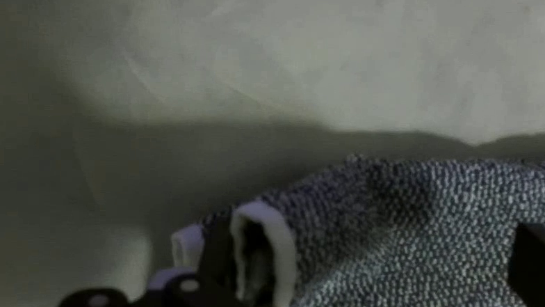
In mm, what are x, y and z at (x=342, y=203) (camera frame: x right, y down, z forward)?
(26, 19, 187)

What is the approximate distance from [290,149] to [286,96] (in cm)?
2.2

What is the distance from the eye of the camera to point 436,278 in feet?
0.657

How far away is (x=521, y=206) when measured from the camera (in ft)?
0.711

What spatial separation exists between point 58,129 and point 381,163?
0.398 ft

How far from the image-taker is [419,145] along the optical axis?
0.757 feet

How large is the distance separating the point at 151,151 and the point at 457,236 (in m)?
0.126

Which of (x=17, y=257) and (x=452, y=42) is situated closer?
(x=17, y=257)

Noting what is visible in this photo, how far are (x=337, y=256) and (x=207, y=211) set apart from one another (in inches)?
2.08

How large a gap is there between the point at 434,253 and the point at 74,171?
14.0 cm

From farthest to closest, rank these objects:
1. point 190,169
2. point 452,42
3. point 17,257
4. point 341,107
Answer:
point 452,42 → point 341,107 → point 190,169 → point 17,257

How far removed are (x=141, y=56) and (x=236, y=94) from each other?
38mm

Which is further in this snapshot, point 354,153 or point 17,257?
point 354,153

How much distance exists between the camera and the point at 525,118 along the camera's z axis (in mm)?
252

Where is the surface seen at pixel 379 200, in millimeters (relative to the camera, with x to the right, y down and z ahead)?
(42, 19, 198)

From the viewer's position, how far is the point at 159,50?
192 millimetres

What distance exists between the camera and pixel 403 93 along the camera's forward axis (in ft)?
0.749

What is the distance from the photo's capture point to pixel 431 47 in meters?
0.234

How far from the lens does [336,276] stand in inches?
7.22

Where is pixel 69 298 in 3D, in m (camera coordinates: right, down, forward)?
(-0.042, 0.030, 0.106)

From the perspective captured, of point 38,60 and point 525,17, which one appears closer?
point 38,60

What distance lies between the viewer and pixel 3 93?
0.572ft

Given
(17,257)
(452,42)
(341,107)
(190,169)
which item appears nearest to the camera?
(17,257)
